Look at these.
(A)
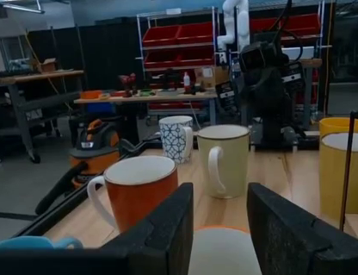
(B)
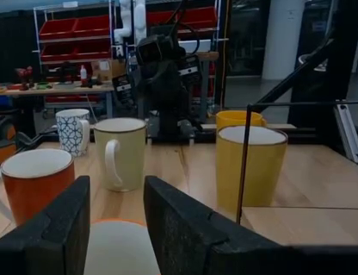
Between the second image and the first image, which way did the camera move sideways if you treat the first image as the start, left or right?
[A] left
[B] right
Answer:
[B] right
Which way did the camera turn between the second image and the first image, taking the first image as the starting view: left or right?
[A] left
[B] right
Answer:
[B] right
